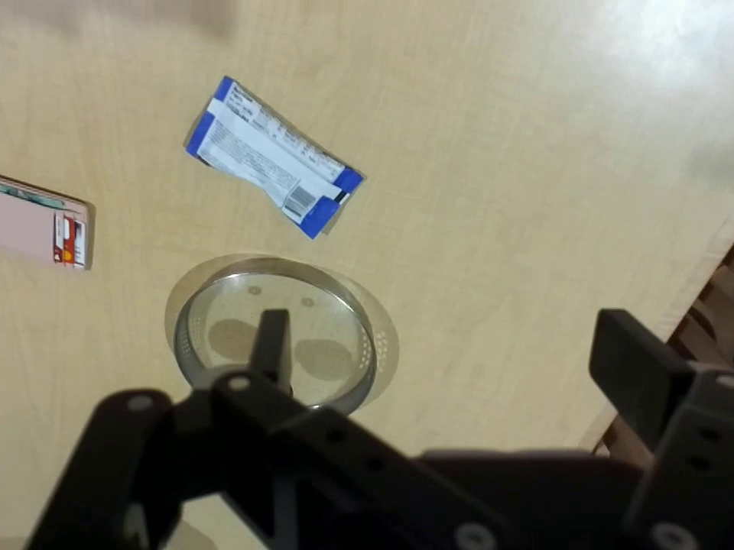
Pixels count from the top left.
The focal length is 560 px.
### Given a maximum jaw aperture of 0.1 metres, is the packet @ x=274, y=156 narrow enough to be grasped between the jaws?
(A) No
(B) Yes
B

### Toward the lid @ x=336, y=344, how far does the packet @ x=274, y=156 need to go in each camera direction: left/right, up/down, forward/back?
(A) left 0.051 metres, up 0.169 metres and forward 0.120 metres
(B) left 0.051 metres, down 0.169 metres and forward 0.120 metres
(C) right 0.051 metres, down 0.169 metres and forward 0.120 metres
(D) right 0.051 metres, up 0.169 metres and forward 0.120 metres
C

